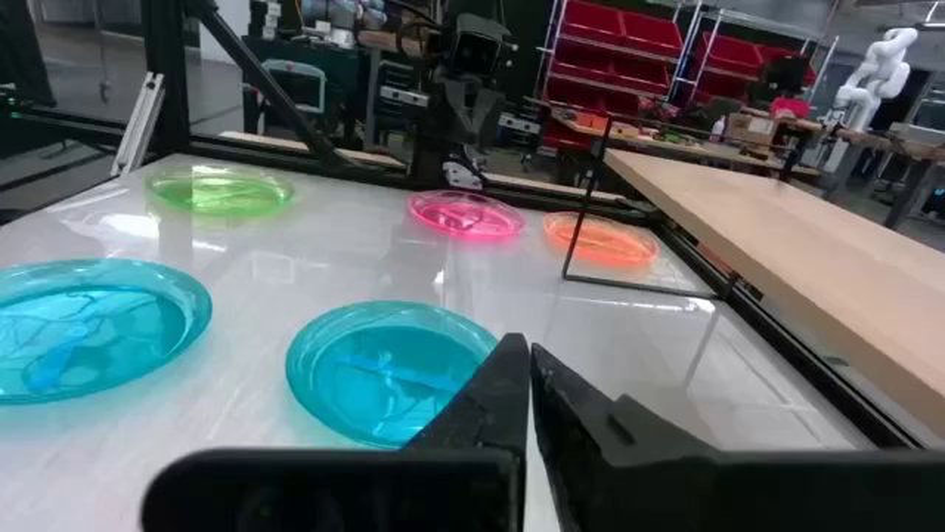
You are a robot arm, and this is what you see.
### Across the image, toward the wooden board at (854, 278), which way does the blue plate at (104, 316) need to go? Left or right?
right

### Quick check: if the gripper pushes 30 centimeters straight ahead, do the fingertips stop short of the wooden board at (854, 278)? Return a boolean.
false

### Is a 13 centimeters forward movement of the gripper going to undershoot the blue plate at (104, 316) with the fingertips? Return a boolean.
true

